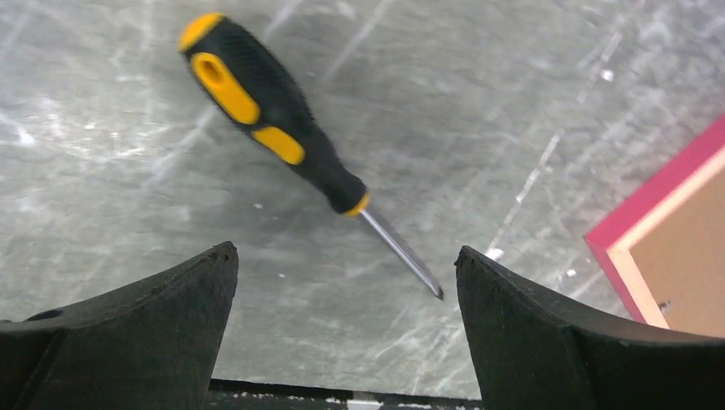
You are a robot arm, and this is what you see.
### which one is more distant pixel [292, 96] or pixel [682, 206]
pixel [682, 206]

### Depth to the black-and-yellow screwdriver at [265, 111], please. Report lengths in mm.
139

### Q: distance between the black-and-yellow screwdriver at [265, 111] and pixel [251, 305]? Report lengths in mm.
118

### What's the distance to pixel [82, 368] from the camera position? Report lengths in mm.
66

### Need depth of pixel [685, 90] from the camera. Report lengths in mm.
233

